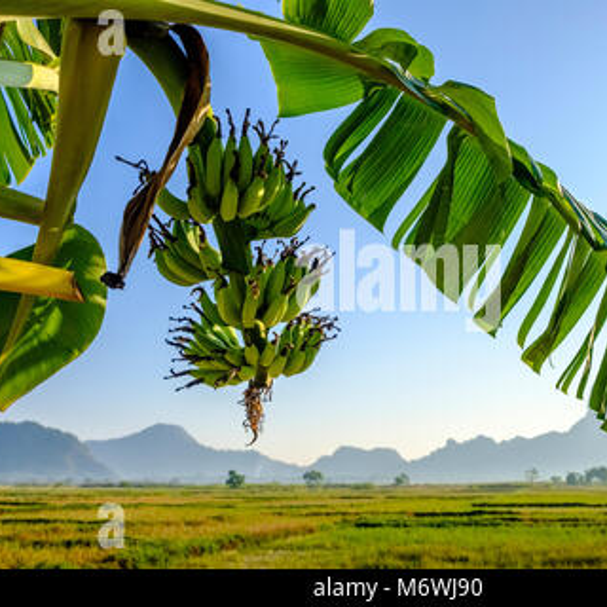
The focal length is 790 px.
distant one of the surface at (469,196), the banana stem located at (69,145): The surface at (469,196).
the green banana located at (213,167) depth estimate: 1.5 metres.
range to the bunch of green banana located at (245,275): 1.5 metres.
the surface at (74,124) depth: 1.2 metres.
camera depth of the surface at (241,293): 1.5 metres.
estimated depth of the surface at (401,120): 1.8 metres.
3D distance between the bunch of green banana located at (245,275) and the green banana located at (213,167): 0.2 metres.
